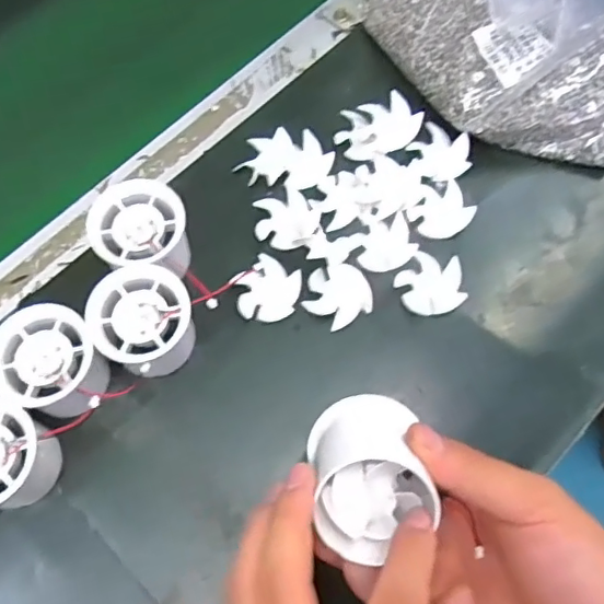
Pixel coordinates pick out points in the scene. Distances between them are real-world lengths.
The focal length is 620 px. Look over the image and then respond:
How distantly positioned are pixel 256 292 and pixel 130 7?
27.0 centimetres

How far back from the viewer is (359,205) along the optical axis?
41.6 centimetres

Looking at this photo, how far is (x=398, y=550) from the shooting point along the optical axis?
0.813ft

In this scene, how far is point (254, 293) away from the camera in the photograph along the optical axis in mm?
393

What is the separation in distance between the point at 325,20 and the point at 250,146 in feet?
0.447

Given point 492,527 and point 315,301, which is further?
point 315,301

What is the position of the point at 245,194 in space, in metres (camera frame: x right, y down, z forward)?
(-0.039, -0.074, 0.419)

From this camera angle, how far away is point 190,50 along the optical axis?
1.552 ft

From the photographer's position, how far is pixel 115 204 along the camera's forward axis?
372mm

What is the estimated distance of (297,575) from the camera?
239mm

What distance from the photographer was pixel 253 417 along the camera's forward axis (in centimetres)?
38.4

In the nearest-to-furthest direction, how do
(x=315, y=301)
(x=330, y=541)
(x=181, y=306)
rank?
(x=330, y=541) < (x=181, y=306) < (x=315, y=301)

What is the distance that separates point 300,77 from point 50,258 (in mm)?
226

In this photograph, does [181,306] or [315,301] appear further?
[315,301]

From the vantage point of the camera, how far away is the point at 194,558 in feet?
1.161

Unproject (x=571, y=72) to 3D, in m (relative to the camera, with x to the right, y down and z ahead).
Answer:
(0.178, -0.152, 0.417)

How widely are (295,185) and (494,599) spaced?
0.876 ft

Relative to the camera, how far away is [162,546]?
0.354 metres

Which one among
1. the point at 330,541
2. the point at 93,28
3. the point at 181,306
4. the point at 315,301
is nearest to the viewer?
the point at 330,541

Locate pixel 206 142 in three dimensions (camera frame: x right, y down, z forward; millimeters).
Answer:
(-69, -115, 442)

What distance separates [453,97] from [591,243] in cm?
13.6

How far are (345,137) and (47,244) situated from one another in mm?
220

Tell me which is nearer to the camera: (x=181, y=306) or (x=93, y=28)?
(x=181, y=306)
